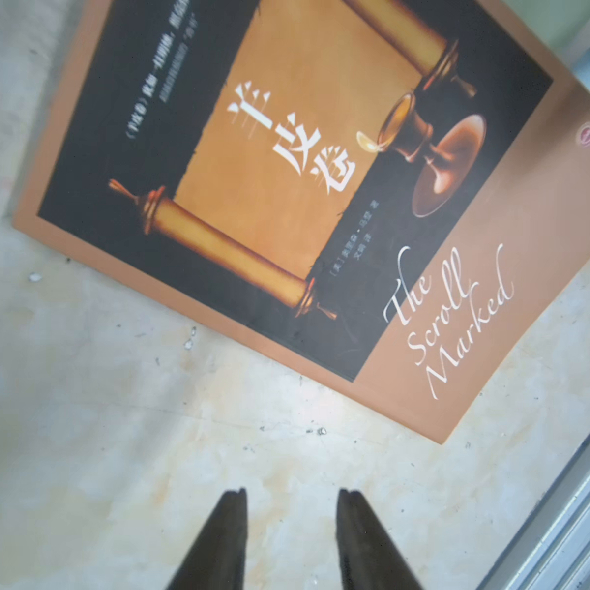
(1) I want to point straight at the book located at (x=354, y=177). In my camera view, up or down?
(a) down (b) up
Solution: b
(2) What advance is still needed to bring the fingertips level with the book located at (x=354, y=177)? No need to be exact.
Solution: 3 inches
(3) The book located at (x=354, y=177) right of the gripper?
(a) Yes (b) No
Solution: a
